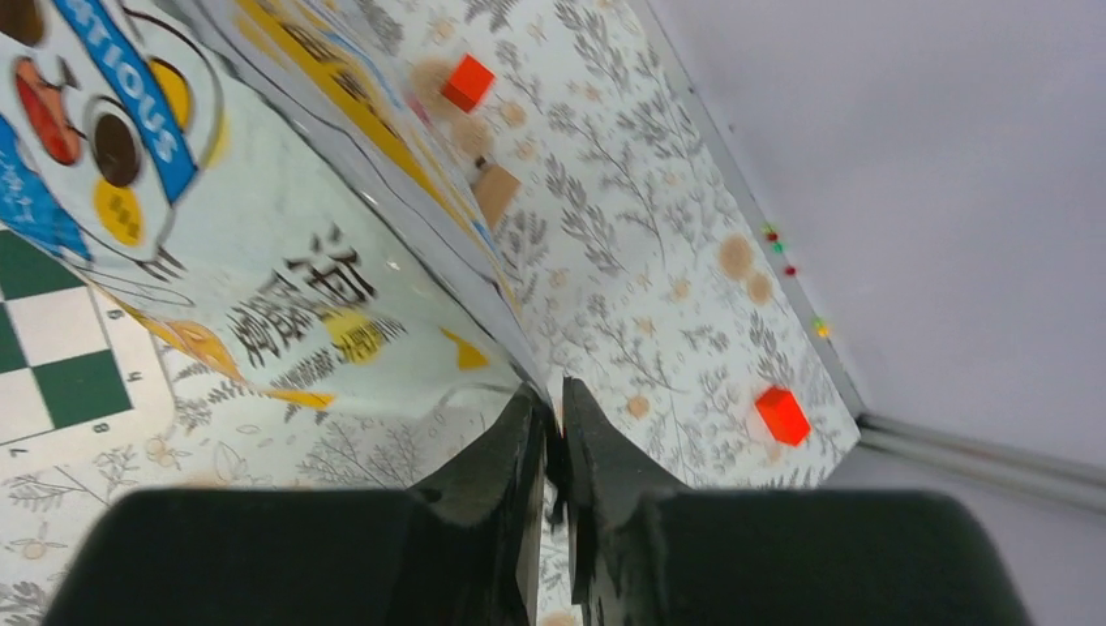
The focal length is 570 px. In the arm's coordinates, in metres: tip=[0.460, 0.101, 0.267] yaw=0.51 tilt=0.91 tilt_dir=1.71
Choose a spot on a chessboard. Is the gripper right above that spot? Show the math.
Chessboard: pixel (86, 394)
Where the gripper would land: (395, 329)
Offset right in the picture ≈ -0.173 m
Offset up in the picture ≈ -0.030 m
Picture right, in the arm's axes = (cos(yaw), sin(yaw)) = (cos(0.51), sin(0.51)) = (0.873, 0.488)
Picture up, in the arm's axes = (-sin(yaw), cos(yaw)) = (-0.488, 0.873)
Move = offset right × picture right + offset up × picture up = -0.173 × (0.873, 0.488) + (-0.030) × (-0.488, 0.873) = (-0.136, -0.111) m
Target = tip + move = (0.460, 0.101) + (-0.136, -0.111) = (0.324, -0.010) m
Distance to move = √((-0.136)² + (-0.111)²) = 0.176 m
Lined up (within 0.02 m)? 0.176 ≥ 0.02, so no
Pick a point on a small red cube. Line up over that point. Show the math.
Small red cube: pixel (466, 85)
Where the gripper would land: (395, 329)
Offset right in the picture ≈ 0.044 m
Offset up in the picture ≈ 0.165 m
Picture right, in the arm's axes = (cos(yaw), sin(yaw)) = (cos(0.51), sin(0.51)) = (0.873, 0.488)
Picture up, in the arm's axes = (-sin(yaw), cos(yaw)) = (-0.488, 0.873)
Move = offset right × picture right + offset up × picture up = 0.044 × (0.873, 0.488) + 0.165 × (-0.488, 0.873) = (-0.042, 0.166) m
Target = tip + move = (0.460, 0.101) + (-0.042, 0.166) = (0.418, 0.267) m
Distance to move = √((-0.042)² + 0.166²) = 0.171 m
Lined up already (within 0.02 m)? 0.171 ≥ 0.02, so no
